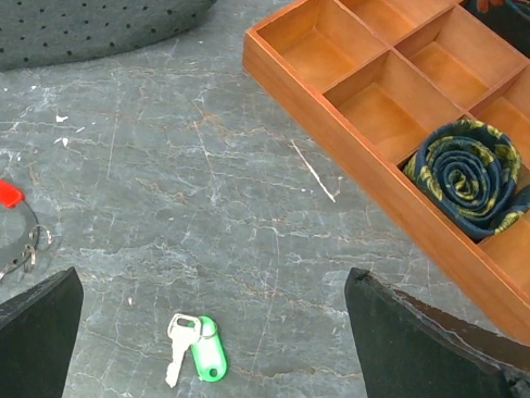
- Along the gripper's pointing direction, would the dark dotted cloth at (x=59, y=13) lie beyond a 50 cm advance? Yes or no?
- No.
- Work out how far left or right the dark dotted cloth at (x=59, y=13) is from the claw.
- 15.1 cm left.
